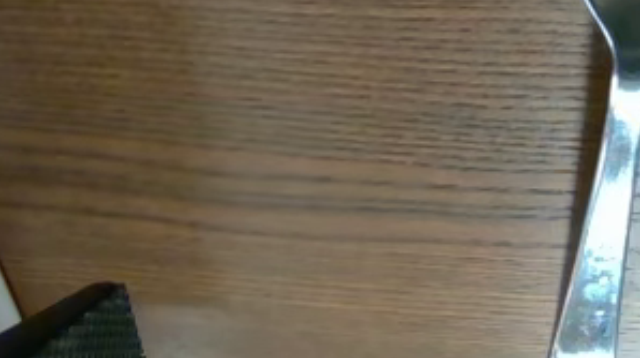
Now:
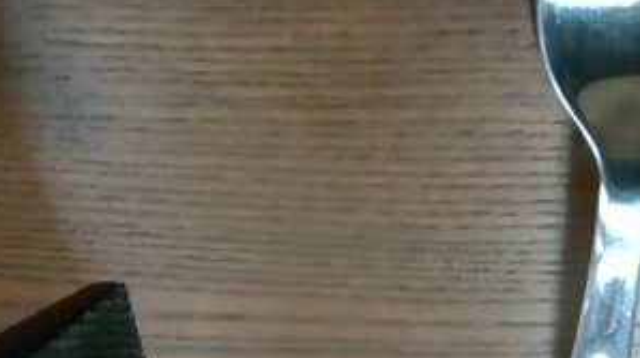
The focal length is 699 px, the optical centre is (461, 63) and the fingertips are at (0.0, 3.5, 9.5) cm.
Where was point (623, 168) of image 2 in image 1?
[631, 63]
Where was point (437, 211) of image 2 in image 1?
[488, 93]
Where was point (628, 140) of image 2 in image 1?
[635, 39]
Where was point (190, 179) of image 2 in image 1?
[304, 62]
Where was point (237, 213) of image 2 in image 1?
[336, 91]
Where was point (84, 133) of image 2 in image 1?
[229, 24]
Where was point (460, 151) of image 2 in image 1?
[509, 45]
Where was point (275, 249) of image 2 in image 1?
[362, 122]
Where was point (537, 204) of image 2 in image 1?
[564, 90]
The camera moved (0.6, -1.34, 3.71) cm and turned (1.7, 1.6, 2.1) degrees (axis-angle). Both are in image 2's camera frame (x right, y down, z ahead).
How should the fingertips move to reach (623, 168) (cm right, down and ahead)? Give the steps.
Same point in image 1: (631, 63)
Lens distortion: small
Without the rotation = (631, 63) rotated by (-1.7, -1.6, -2.1) degrees = (611, 78)
Disparity in y = 78 - 168 = -90 px
Pixels from centre = 78 - 63 = 15 px
Depth = (focal length * move down - pixels from centre * move ahead) / disparity = (699 * (-1.34) - 15 * 3.71) / (-90) = (-936.66 - 55.65) / (-90) = -992.31 / (-90) = 11.0 cm
Right of the camera = (x - centre x) * depth / focal length = (623 - 461) * 11.0 / 699 = 2.5 cm
Down from the camera = (y - centre y) * depth / focal length = (168 - 63) * 11.0 / 699 = 1.7 cm
Offset = (right, down, depth) - fingertips = (2.5, 1.7, 11.0) - (0.0, 3.5, 9.5) = (2.5, -1.8, 1.5) cm
Between the fingers? no
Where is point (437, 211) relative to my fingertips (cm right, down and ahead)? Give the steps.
Same point in image 1: (488, 93)
Lens distortion: small
Without the rotation = (488, 93) rotated by (-1.7, -1.6, -2.1) degrees = (470, 113)
Disparity in y = 113 - 211 = -98 px
Pixels from centre = 113 - 63 = 50 px
Depth = (focal length * move down - pixels from centre * move ahead) / disparity = (699 * (-1.34) - 50 * 3.71) / (-98) = (-936.66 - 185.5) / (-98) = -1122.16 / (-98) = 11.5 cm
Right of the camera = (x - centre x) * depth / focal length = (437 - 461) * 11.5 / 699 = -0.4 cm
Down from the camera = (y - centre y) * depth / focal length = (211 - 63) * 11.5 / 699 = 2.4 cm
Offset = (right, down, depth) - fingertips = (-0.4, 2.4, 11.5) - (0.0, 3.5, 9.5) = (-0.4, -1.1, 2.0) cm
Between the fingers? no
